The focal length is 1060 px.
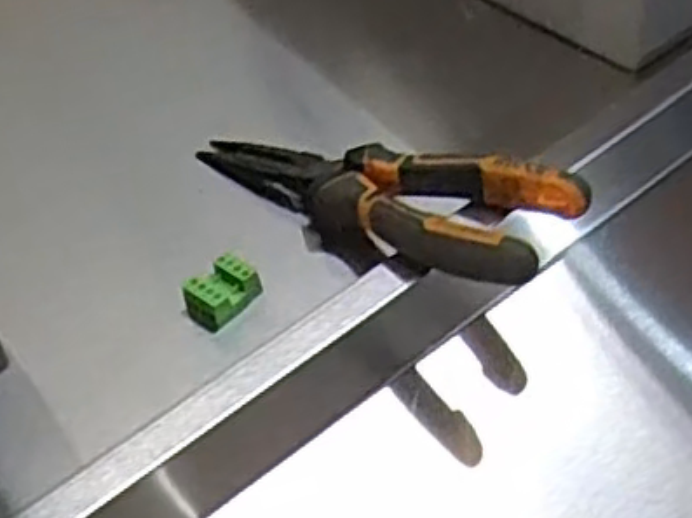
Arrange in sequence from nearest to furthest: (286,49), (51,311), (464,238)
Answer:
(464,238)
(286,49)
(51,311)

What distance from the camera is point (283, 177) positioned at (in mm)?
541

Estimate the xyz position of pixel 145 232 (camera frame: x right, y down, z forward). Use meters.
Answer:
(-0.179, -0.023, 0.958)

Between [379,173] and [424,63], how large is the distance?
0.261m

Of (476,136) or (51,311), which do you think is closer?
(476,136)

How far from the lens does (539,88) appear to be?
677mm

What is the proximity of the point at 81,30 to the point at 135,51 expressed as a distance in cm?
4.8

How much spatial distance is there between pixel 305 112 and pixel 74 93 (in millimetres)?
220

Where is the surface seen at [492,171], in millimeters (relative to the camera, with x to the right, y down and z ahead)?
(67, -40, 484)

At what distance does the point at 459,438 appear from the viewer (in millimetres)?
563

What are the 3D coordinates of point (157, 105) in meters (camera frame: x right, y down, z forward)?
(-0.163, -0.132, 0.932)

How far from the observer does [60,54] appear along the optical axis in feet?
3.038

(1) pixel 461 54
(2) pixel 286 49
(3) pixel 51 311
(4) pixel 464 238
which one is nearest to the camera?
(4) pixel 464 238

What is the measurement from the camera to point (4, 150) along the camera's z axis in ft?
3.080

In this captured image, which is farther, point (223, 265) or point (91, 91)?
point (91, 91)

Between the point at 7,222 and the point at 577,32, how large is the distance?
1.797 ft

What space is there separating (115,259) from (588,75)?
48.3 cm

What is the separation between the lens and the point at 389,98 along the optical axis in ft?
2.587

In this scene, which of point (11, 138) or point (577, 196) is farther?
point (11, 138)

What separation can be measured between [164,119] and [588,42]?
1.425ft

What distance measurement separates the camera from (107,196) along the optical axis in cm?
95.6

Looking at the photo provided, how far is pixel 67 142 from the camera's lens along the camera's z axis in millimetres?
949

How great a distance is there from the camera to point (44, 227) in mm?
952
